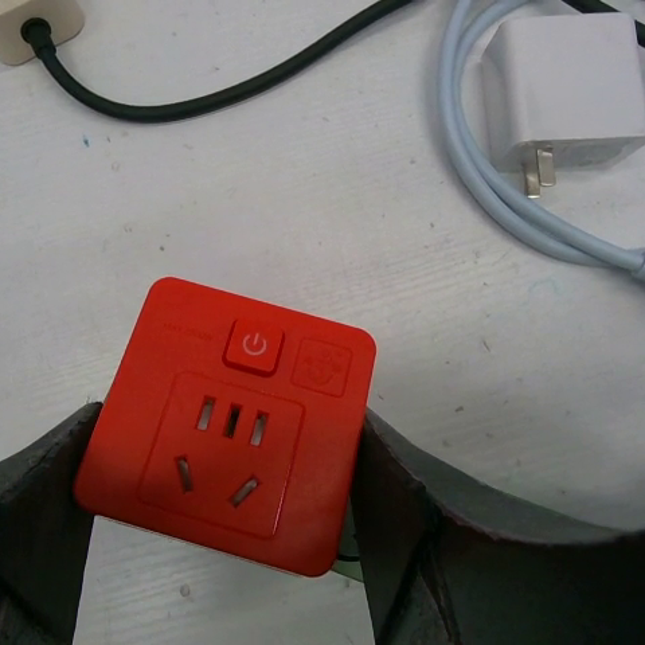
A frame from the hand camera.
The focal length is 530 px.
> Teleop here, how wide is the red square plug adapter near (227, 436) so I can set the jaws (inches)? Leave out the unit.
2.2
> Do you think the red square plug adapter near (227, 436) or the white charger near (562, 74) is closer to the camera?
red square plug adapter
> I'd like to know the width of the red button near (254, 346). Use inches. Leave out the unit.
0.4
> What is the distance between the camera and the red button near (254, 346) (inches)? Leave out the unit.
4.7
